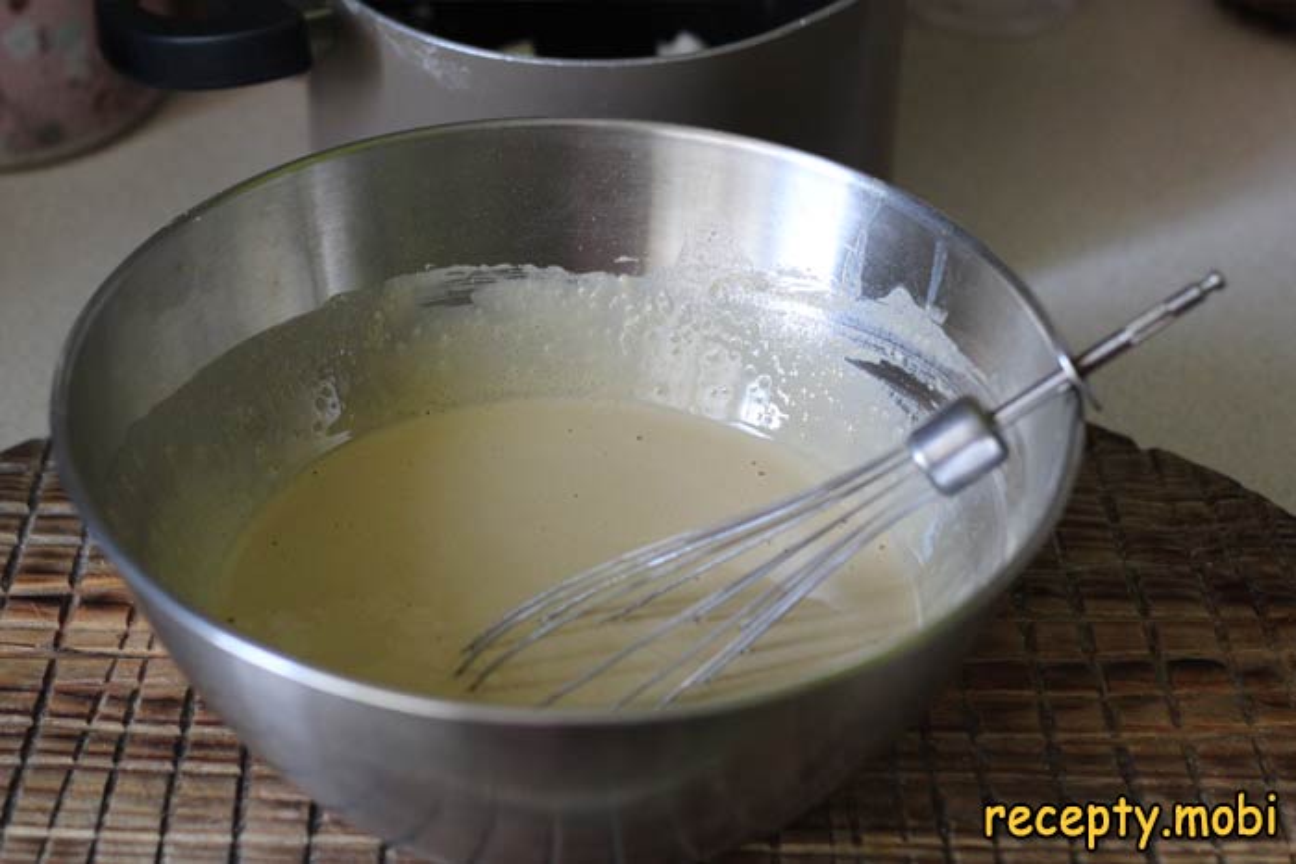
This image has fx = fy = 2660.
Figure out the length of the bowl rim @ column 517, row 711.
(A) 211 millimetres (B) 96 millimetres
Answer:
A
Figure out the length of the whisk handle @ column 982, row 430.
(A) 150 millimetres (B) 283 millimetres (C) 80 millimetres (D) 42 millimetres
Answer:
C
How far off is the whisk handle @ column 982, row 430 from whoever took this picture?
(A) 2738 millimetres (B) 5903 millimetres (C) 1270 millimetres (D) 589 millimetres
Answer:
D
closer one? the bowl rim @ column 517, row 711 / the pale yellow batter
(A) the pale yellow batter (B) the bowl rim
Answer:
B
